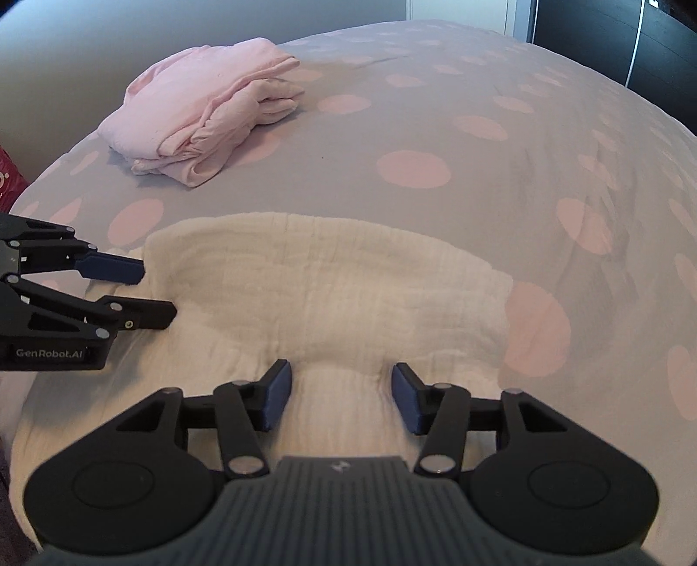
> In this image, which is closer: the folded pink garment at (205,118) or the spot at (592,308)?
the spot at (592,308)
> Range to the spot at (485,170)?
29.3 centimeters
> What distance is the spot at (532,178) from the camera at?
28.7 centimeters
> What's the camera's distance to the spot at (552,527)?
3.5 centimeters
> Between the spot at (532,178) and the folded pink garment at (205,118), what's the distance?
35.1 centimeters
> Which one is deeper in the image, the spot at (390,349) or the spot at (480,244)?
the spot at (480,244)
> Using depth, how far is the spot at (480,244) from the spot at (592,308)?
10.5 centimeters
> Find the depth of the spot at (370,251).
15.4 centimeters
